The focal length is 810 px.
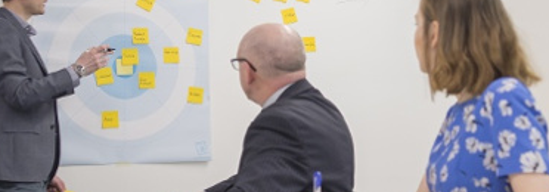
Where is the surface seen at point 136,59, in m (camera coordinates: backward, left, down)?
(-3.56, 0.60, -0.16)

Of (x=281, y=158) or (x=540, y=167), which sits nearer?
(x=540, y=167)

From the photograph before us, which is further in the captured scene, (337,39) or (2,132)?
(337,39)

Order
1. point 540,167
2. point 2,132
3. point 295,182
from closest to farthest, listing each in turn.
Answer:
point 540,167 → point 295,182 → point 2,132

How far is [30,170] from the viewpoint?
3.07 meters

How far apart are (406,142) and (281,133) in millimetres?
1981

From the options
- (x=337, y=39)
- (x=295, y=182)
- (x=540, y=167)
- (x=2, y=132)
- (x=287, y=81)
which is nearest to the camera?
(x=540, y=167)

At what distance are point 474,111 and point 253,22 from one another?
7.35 ft

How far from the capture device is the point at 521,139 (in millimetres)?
1482

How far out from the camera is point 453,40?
172cm

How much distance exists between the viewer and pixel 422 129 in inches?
156

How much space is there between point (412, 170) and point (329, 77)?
0.61m

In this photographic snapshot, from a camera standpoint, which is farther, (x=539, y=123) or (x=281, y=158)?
(x=281, y=158)

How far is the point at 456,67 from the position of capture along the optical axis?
1710 millimetres

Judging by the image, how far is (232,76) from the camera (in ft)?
12.2

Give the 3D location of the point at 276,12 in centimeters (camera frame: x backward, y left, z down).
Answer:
(-381, -1, -39)

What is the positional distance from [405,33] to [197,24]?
1034 mm

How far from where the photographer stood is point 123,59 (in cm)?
354

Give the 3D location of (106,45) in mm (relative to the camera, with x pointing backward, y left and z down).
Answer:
(-3500, 714, -217)

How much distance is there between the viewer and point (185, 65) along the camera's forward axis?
363cm

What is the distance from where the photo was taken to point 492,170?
158 centimetres

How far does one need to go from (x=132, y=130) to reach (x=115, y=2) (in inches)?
22.0

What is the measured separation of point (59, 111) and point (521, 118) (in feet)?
7.75
